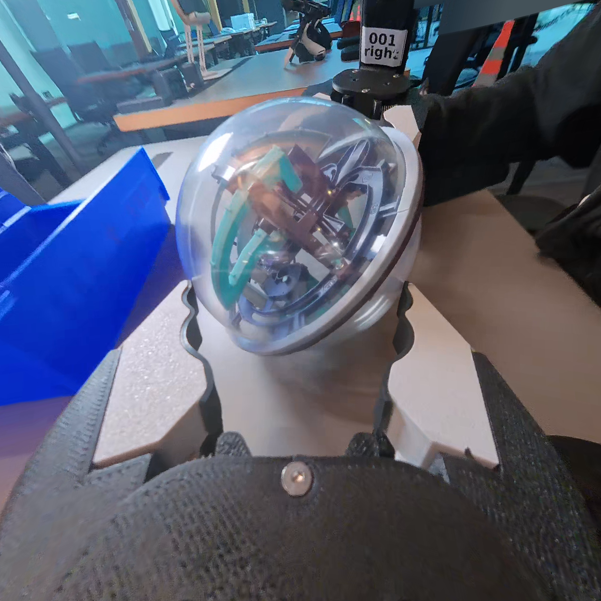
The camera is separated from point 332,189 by 118mm.
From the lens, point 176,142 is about 675mm away.
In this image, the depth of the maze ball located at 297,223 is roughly 115mm.
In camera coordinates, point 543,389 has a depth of 170mm.
